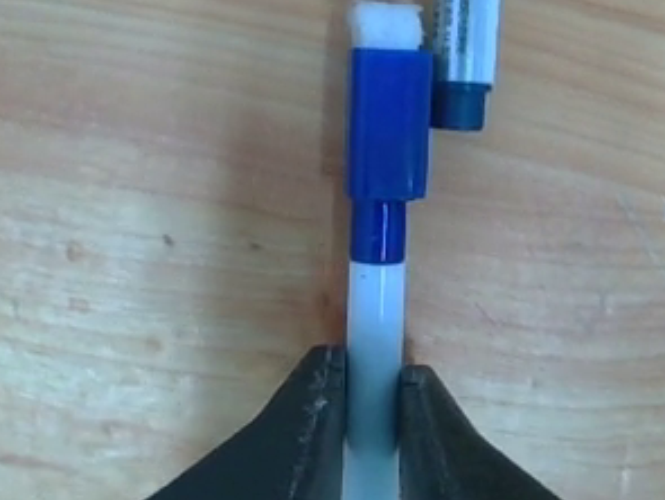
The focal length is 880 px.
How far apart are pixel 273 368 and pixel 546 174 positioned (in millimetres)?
57

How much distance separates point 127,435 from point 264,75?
0.214ft

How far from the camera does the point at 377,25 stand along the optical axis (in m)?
0.130

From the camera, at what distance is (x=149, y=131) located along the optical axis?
5.64 inches

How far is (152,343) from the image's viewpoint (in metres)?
0.149

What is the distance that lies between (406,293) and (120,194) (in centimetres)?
5.0

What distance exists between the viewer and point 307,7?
0.142 meters

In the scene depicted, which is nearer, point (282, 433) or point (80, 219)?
point (282, 433)

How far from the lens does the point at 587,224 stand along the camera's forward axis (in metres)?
0.151

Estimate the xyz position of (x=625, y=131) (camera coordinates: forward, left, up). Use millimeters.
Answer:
(148, -50, 20)

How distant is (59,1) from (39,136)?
2.1 cm

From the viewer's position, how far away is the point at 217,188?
5.73 inches

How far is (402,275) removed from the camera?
0.139 meters

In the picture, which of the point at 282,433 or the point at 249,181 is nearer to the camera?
the point at 282,433

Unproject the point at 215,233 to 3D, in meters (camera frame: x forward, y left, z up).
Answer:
(0.147, 0.019, 0.003)

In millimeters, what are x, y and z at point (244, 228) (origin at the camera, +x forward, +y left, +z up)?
(147, 14, 3)

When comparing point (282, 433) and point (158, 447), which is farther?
point (158, 447)

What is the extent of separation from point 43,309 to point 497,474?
86 millimetres

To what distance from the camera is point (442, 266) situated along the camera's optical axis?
150 mm

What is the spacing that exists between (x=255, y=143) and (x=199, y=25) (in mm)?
20

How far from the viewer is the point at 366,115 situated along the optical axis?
0.129 m
